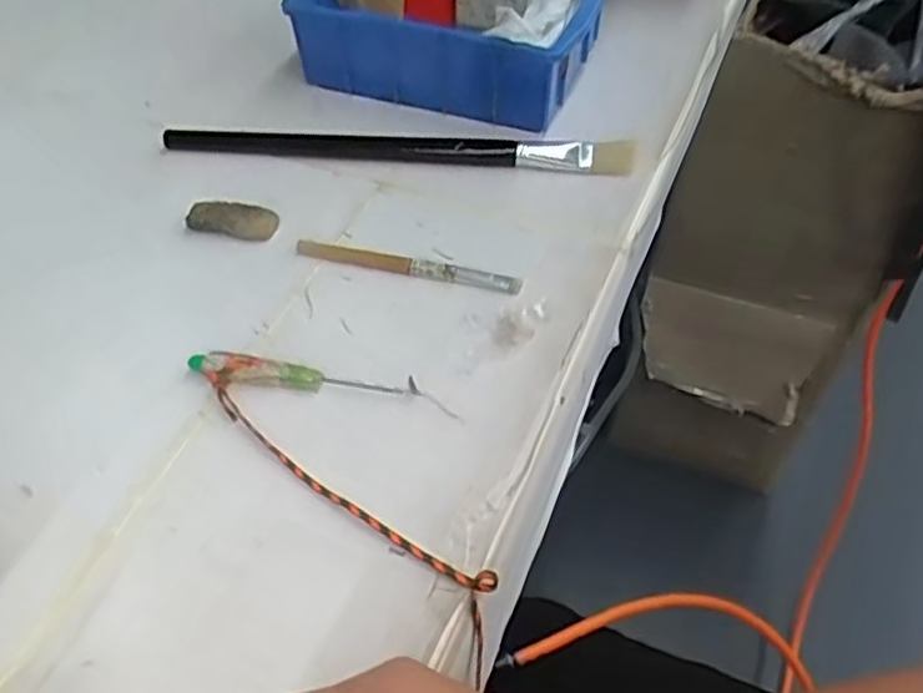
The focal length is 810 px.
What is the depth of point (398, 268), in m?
0.445
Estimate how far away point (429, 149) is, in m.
0.505
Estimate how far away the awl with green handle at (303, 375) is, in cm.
39.8
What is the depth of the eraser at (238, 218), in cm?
47.6
